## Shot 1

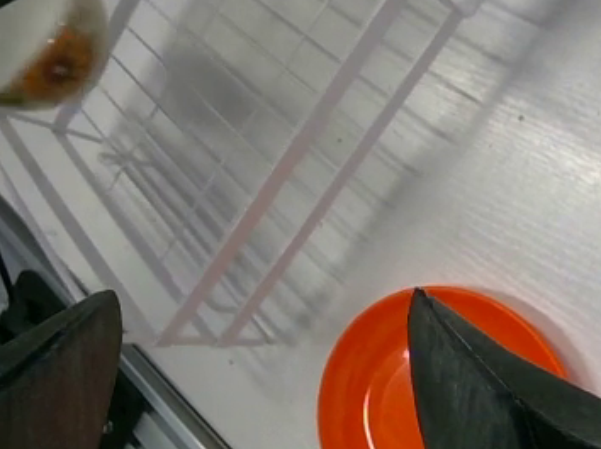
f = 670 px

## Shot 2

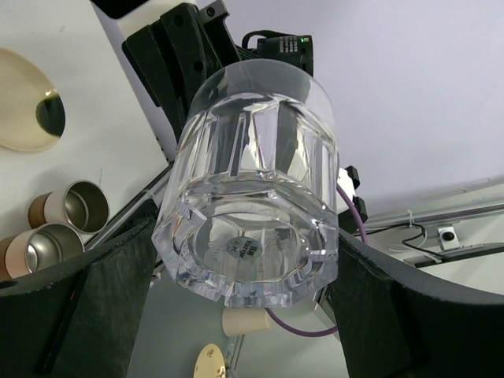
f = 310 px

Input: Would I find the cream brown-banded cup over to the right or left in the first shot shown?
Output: Left
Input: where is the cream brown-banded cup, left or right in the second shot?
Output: Left
